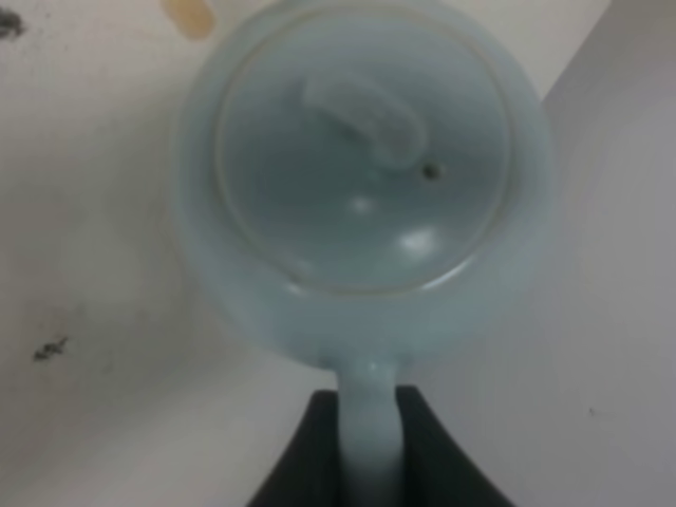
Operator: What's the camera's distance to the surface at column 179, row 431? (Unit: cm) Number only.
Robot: 29.7
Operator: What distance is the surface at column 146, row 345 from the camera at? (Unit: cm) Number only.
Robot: 25.6
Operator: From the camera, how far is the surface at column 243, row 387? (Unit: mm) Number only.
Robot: 314
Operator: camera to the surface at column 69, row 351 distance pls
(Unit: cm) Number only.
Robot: 23.1
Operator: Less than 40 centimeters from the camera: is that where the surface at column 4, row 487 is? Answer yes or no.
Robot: Yes.
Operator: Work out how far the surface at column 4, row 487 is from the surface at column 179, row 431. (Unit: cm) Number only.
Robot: 7.5
